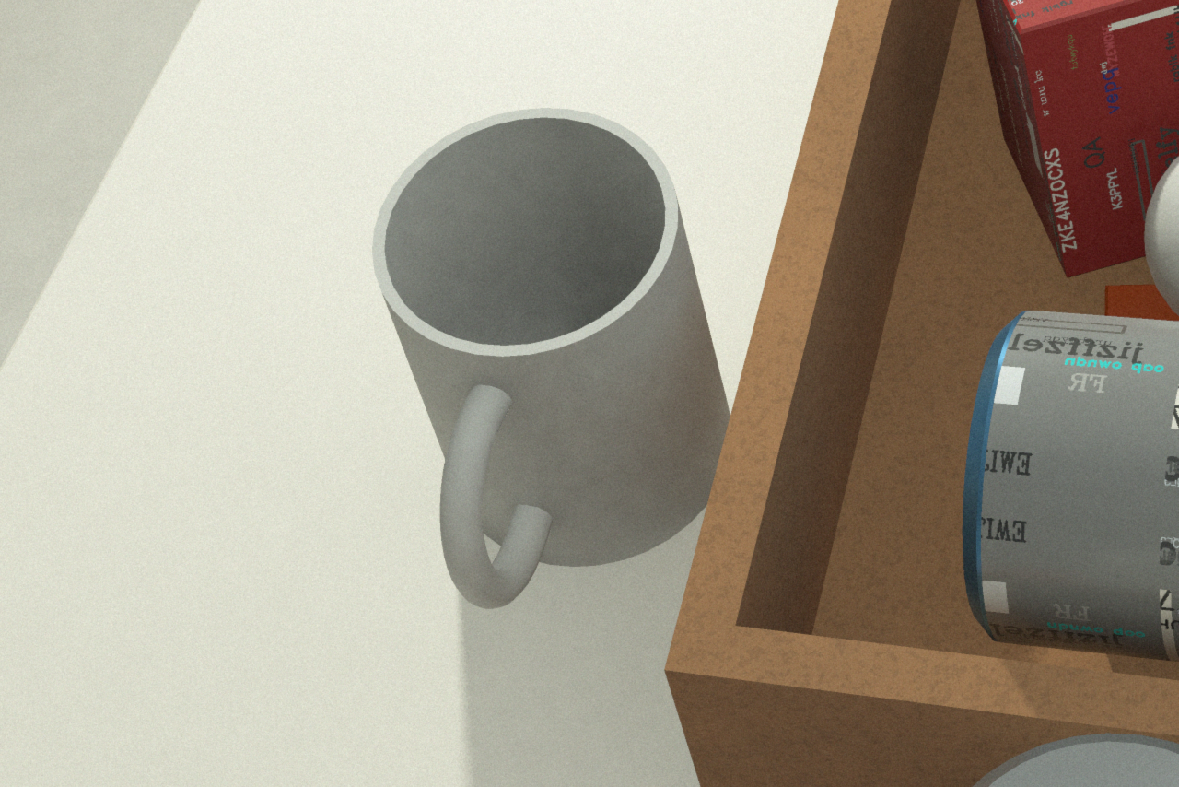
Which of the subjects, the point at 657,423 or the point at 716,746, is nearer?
the point at 716,746

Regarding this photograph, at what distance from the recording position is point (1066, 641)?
707 mm

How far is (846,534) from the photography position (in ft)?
2.63

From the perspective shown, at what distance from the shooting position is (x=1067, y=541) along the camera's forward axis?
0.69 metres

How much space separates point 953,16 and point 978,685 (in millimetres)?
256

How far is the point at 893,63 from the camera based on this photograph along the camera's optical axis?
81.1 centimetres

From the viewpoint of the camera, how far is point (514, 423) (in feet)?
2.50

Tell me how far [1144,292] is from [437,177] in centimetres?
17.3

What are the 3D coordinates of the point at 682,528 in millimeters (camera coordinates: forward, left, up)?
(813, -23, -34)

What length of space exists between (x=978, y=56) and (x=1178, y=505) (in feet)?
0.76

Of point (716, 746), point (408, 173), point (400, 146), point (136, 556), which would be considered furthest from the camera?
point (400, 146)

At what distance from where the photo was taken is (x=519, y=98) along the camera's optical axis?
0.90m

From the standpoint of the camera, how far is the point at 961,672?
0.69 m

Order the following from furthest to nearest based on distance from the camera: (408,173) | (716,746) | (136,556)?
(136,556), (408,173), (716,746)

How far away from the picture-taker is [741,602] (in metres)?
0.71

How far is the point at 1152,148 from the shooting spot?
2.584 feet

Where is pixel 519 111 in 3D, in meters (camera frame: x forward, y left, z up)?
(0.780, 0.017, 0.067)

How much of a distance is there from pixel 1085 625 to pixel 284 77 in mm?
327

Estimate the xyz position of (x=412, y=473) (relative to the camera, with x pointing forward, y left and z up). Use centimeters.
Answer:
(83.7, 4.5, -2.0)

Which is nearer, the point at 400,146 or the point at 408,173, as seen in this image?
the point at 408,173

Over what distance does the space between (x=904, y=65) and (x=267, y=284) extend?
0.603ft

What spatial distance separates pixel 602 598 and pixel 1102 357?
0.537ft

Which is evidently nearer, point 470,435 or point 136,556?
point 470,435
